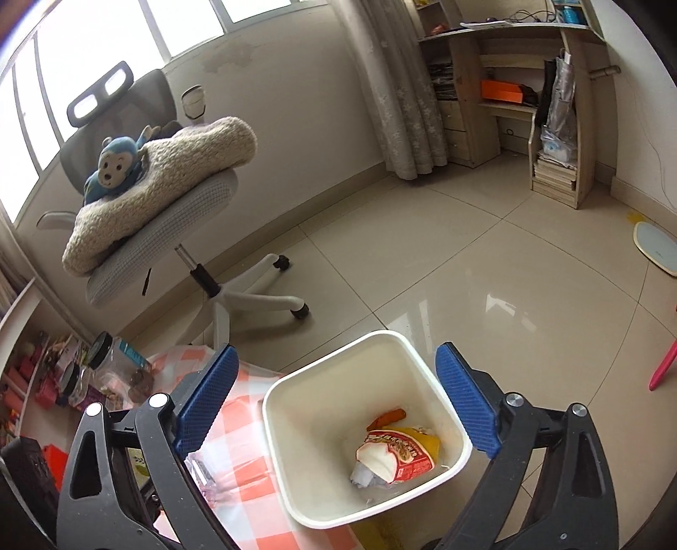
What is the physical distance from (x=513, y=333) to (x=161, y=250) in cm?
81.0

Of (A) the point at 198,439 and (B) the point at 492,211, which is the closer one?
(A) the point at 198,439

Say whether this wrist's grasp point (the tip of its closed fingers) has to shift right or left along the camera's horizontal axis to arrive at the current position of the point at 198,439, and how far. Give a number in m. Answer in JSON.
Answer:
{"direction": "left", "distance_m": 0.050}

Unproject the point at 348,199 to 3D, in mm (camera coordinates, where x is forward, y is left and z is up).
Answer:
(1319, -52, 401)

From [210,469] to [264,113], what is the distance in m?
1.27

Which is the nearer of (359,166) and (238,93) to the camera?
(238,93)

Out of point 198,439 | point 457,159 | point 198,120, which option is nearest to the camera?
point 198,439

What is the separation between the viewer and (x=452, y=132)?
107.0cm

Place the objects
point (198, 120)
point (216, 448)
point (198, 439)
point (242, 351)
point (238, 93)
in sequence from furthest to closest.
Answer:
1. point (238, 93)
2. point (242, 351)
3. point (198, 120)
4. point (216, 448)
5. point (198, 439)

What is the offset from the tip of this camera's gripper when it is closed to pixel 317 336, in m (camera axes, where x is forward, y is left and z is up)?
(0.617, 0.062, -0.138)

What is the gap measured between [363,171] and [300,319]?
896 millimetres

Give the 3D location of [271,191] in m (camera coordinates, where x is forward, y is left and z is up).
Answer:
(1.196, 0.328, 0.414)

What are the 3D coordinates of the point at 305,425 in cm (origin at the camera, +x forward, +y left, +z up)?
(38.4, 5.5, -24.9)

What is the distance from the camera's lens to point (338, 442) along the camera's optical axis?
0.47m

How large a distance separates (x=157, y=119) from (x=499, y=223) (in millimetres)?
1275

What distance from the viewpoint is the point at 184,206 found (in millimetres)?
439

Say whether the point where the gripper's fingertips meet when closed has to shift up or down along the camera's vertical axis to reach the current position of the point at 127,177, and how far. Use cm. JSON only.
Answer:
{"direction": "up", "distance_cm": 26.9}

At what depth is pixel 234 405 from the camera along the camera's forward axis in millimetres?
348

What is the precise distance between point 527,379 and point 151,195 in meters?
0.87

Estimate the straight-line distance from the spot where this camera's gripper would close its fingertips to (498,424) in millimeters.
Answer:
85

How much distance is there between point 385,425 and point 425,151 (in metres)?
1.12

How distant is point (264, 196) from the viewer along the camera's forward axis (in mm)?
1196

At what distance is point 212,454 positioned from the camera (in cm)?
28.6

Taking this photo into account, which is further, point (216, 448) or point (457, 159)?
point (457, 159)

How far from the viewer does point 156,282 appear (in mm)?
1127

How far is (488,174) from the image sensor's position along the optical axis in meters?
1.04

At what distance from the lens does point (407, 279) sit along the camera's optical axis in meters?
0.78
